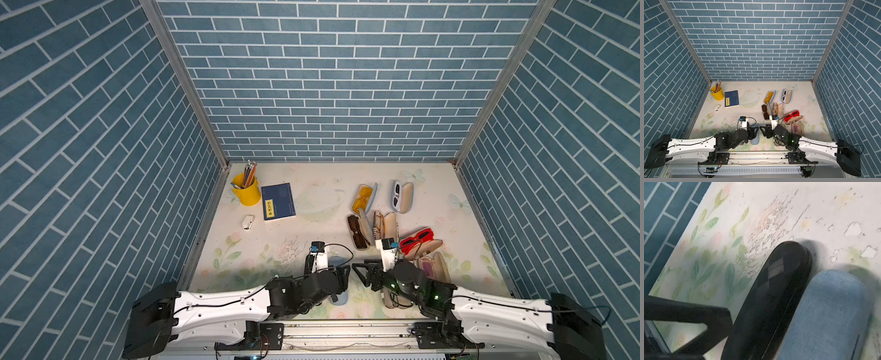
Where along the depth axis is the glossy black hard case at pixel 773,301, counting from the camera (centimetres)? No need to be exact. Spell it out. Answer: twenty-six centimetres
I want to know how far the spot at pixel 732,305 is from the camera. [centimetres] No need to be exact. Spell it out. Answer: thirty-seven centimetres
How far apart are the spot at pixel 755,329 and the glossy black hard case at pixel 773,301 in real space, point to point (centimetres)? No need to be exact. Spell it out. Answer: three centimetres
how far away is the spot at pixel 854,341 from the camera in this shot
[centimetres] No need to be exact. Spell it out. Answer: nineteen centimetres
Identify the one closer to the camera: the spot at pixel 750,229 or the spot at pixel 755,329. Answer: the spot at pixel 755,329
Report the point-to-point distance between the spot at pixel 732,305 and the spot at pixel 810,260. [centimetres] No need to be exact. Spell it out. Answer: fifteen centimetres
